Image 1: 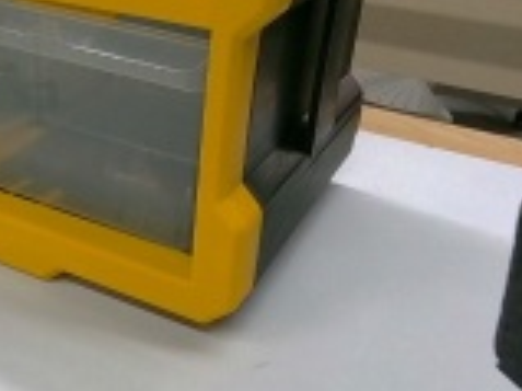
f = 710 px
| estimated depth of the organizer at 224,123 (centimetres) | 21 |
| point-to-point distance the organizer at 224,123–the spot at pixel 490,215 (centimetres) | 19 |
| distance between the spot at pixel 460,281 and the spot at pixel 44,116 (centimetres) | 18 |
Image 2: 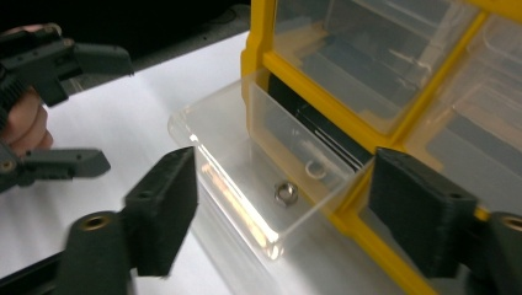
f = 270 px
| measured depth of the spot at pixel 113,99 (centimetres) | 34 |
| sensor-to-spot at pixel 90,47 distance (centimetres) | 21 |
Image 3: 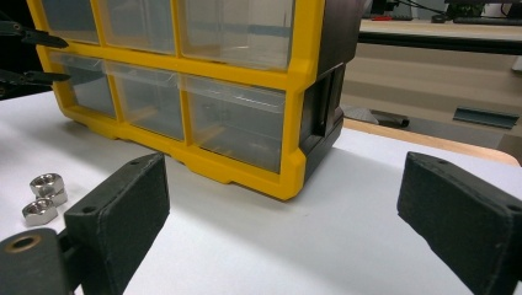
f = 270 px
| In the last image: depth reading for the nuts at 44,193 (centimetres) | 23 |
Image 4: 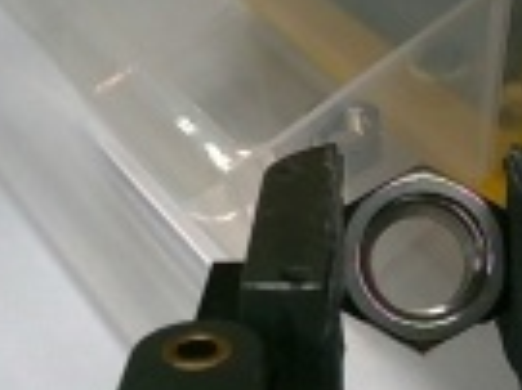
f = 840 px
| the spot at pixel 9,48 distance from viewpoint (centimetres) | 33 |
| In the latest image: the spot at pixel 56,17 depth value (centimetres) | 18 |
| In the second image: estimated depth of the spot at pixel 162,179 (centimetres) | 8 |
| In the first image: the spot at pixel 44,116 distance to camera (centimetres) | 25 |
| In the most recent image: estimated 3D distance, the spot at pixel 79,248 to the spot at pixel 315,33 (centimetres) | 10 |
